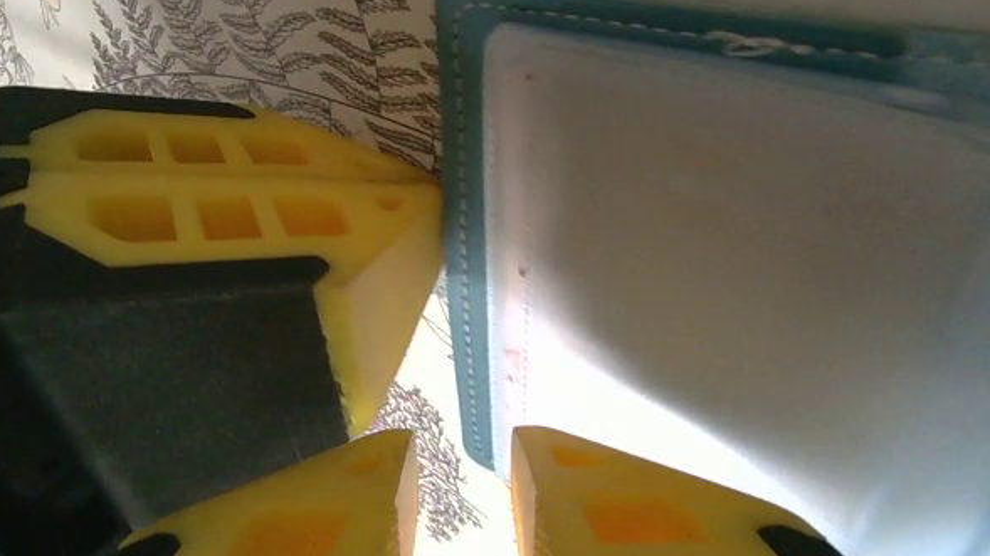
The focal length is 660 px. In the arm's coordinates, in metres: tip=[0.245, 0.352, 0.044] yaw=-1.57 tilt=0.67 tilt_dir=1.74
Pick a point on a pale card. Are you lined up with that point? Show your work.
Pale card: pixel (738, 241)
Going straight down, the gripper lands at: (560, 348)
Offset right in the picture: about 0.024 m
Offset up in the picture: about 0.031 m
Picture right, in the arm's axes = (cos(yaw), sin(yaw)) = (cos(-1.57), sin(-1.57)) = (0.001, -1.000)
Picture up, in the arm's axes = (-sin(yaw), cos(yaw)) = (1.000, 0.001)
Move = offset right * picture right + offset up * picture up = 0.024 * (0.001, -1.000) + 0.031 * (1.000, 0.001) = (0.031, -0.024) m
New position = tip + move = (0.245, 0.352) + (0.031, -0.024) = (0.276, 0.328) m
Distance to move = sqrt(0.031^2 + (-0.024)^2) = 0.039 m
Lined up (within 0.02 m)? 0.039 >= 0.02, so no
